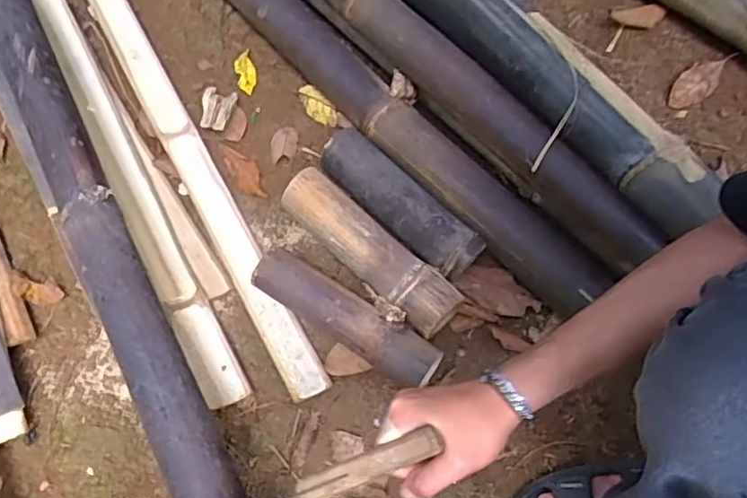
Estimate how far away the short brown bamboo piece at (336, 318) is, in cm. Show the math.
Opposite edges: (261, 258), (432, 376)
Physical size ≈ 24.6 cm
Apparent size = √((432 − 261)² + (376 − 258)²) = 208 px
Focal length ≈ 600 px
Depth = focal length × physical size ÷ apparent size = 600 × 24.6 ÷ 208 = 71.0 cm
